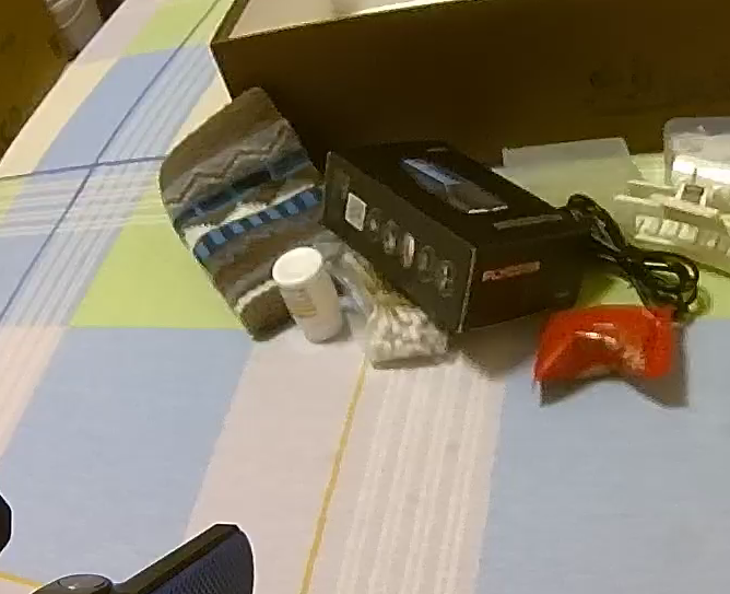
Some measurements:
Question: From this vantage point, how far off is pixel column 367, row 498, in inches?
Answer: 14 inches

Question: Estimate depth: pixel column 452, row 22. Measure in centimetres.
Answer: 43 centimetres

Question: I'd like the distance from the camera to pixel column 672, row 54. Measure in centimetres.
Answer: 42 centimetres

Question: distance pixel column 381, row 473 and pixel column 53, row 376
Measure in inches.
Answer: 9 inches

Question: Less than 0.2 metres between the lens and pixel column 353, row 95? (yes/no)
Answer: no

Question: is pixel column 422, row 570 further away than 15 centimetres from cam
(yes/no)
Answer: yes

